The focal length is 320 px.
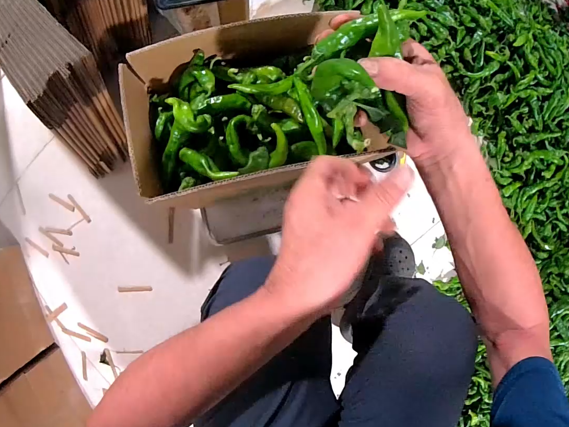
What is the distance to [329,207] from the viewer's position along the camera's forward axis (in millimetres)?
225

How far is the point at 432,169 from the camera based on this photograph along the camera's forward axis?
26.5 cm

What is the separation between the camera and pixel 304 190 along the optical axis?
23.4 centimetres

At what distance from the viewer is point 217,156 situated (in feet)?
1.363

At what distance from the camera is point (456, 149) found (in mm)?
245

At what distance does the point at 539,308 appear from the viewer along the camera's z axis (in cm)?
24.3

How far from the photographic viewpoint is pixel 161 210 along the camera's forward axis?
2.261 ft

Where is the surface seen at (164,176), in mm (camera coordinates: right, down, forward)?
(-151, -49, 386)

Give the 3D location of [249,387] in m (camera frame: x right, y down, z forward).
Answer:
(-0.038, 0.172, 0.286)

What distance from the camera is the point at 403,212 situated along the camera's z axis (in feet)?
2.416

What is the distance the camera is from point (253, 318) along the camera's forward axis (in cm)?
21.5

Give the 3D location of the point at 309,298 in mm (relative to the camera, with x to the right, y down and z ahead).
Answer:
(16, 55, 204)

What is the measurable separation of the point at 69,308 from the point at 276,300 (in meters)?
0.737
